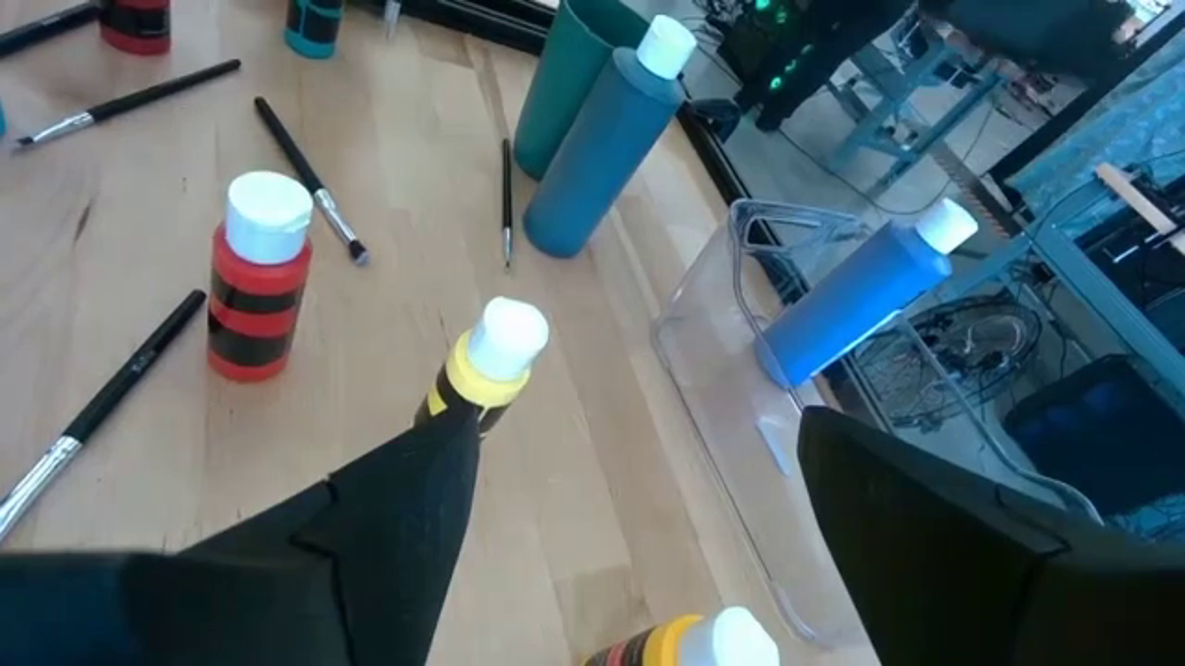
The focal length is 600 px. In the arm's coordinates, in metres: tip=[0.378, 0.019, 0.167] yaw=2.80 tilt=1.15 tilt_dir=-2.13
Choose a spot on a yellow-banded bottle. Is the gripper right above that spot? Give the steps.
Yellow-banded bottle: at (486, 370)
Going straight down, the gripper lands at: (410, 662)
Offset right in the image ≈ -0.007 m, ignoring height (the point only appears right of the landing spot because of the viewpoint)
Offset up in the image ≈ 0.086 m
Image right, in the arm's axes = (cos(yaw), sin(yaw)) = (cos(2.80), sin(2.80)) = (-0.942, 0.335)
Image up, in the arm's axes = (-sin(yaw), cos(yaw)) = (-0.335, -0.942)
Move = offset right · image right + offset up · image up = -0.007 · (-0.942, 0.335) + 0.086 · (-0.335, -0.942) = (-0.022, -0.083) m
Goal = tip + move = (0.378, 0.019) + (-0.022, -0.083) = (0.356, -0.064) m
Length of the move = √((-0.022)² + (-0.083)²) = 0.086 m
Lined up (within 0.02 m)? 0.086 ≥ 0.02, so no
